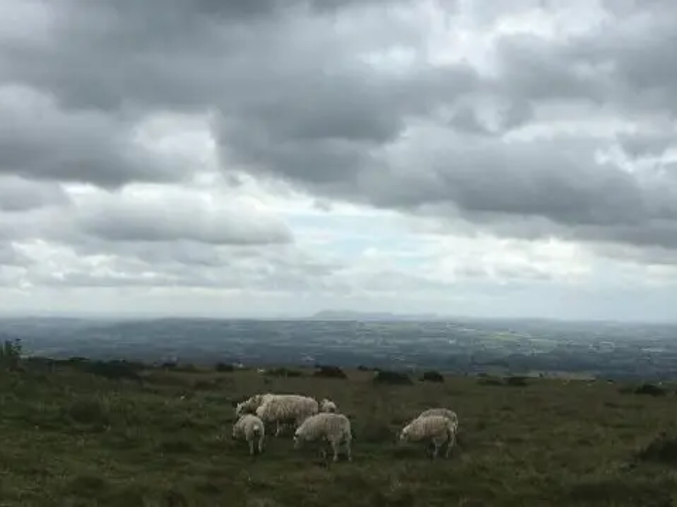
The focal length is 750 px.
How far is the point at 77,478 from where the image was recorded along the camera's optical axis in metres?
17.2

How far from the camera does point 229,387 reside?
44.4 meters

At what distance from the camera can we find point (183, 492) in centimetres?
1686

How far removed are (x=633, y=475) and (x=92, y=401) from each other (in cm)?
1809

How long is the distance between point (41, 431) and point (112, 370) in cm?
2601

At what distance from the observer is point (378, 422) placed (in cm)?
2684

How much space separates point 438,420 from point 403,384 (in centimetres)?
2450

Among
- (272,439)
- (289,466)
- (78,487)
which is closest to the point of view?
(78,487)

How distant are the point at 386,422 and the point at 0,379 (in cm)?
1696

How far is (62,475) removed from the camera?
18.0 meters

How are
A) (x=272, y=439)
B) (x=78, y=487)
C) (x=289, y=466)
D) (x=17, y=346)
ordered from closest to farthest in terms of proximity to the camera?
(x=78, y=487), (x=289, y=466), (x=272, y=439), (x=17, y=346)

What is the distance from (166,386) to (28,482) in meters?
26.8

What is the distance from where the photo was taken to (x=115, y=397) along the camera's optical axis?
104 ft

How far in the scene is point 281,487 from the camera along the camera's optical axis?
59.0 feet

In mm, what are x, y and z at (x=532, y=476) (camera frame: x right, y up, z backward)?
(4955, -5716, -19167)

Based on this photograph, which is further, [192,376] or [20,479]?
[192,376]

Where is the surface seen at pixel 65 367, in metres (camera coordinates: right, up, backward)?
(-17.15, -7.22, -48.09)

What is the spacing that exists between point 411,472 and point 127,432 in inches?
379

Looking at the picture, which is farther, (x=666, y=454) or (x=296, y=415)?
(x=296, y=415)

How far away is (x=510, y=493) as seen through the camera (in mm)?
17709

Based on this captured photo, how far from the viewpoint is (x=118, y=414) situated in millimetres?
26673

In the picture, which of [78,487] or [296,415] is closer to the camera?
[78,487]

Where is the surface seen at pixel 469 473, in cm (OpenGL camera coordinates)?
(341, -571, -1945)
